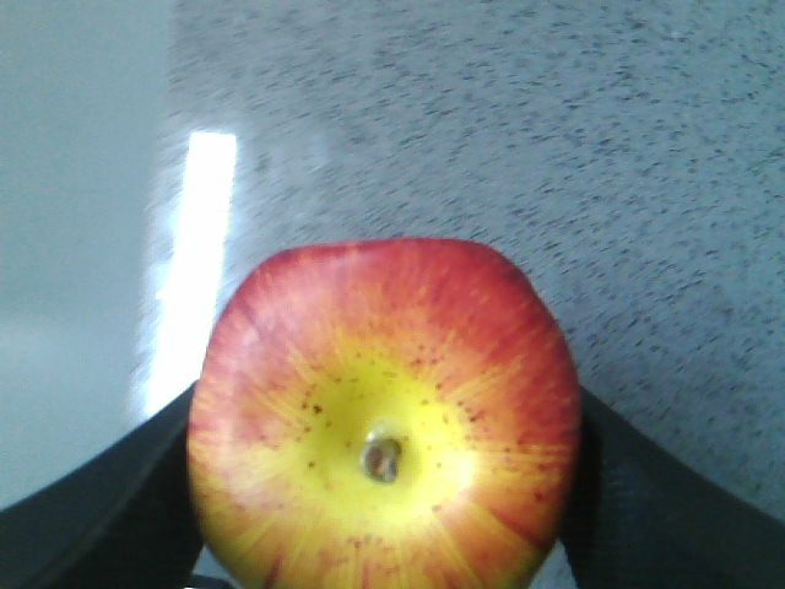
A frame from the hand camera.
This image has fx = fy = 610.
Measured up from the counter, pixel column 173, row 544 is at 0.175 metres.
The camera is 0.262 metres above the counter.
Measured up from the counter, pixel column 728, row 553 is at 0.190 metres.
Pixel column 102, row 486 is 0.185 metres above the counter.
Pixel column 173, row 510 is 0.176 metres above the counter.
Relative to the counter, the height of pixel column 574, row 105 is 0.000 metres.
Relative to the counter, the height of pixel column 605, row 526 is 0.169 metres.
